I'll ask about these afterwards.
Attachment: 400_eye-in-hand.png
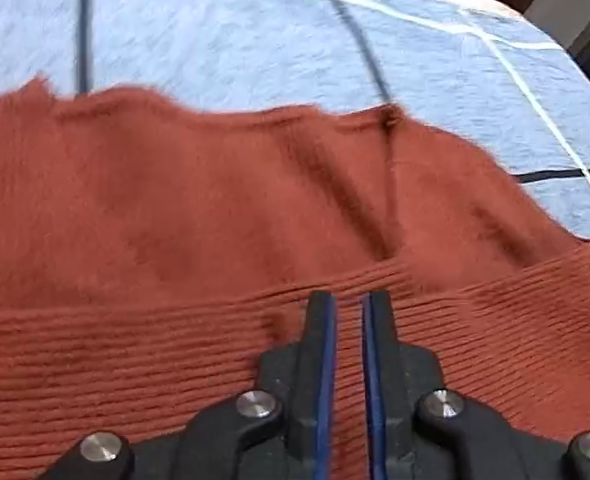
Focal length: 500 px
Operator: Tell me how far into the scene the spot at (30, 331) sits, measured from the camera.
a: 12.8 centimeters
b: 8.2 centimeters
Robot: a
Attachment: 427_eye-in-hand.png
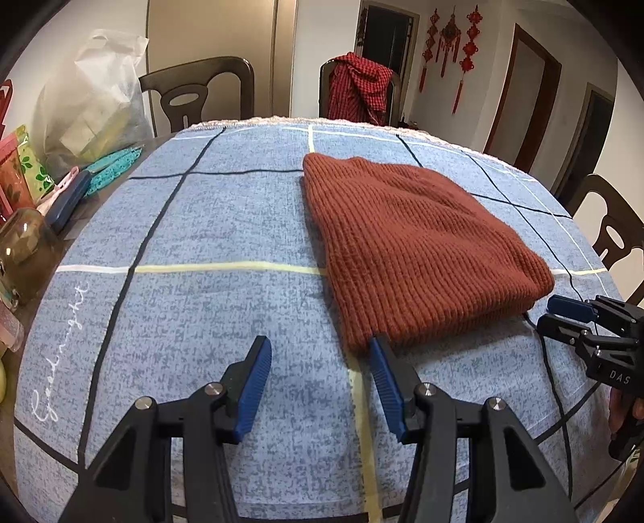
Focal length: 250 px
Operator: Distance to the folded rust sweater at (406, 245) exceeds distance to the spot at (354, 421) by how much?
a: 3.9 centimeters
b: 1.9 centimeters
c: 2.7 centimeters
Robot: a
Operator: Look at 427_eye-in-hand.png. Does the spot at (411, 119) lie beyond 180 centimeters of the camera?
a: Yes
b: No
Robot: a
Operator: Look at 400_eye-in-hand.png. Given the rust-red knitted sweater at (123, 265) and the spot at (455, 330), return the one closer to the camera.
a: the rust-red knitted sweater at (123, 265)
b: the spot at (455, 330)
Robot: a
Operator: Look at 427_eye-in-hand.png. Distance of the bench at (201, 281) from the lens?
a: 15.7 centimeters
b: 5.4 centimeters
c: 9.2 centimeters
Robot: a
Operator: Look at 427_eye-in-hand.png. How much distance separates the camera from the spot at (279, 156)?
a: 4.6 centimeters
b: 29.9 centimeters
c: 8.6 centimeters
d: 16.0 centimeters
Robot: b
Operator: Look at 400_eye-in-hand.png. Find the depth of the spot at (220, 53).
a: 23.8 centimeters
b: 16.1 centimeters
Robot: a
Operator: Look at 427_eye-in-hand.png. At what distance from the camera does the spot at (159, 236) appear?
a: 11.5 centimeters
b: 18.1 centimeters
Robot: b
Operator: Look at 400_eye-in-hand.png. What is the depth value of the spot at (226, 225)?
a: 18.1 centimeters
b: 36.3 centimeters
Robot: a
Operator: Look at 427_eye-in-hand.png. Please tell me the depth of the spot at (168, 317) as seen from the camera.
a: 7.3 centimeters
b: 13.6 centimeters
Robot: b
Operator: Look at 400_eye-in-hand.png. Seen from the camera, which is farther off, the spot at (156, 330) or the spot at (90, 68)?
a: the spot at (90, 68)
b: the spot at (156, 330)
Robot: a
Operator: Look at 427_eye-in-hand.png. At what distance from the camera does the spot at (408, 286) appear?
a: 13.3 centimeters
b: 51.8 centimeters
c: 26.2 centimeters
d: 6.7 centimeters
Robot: a
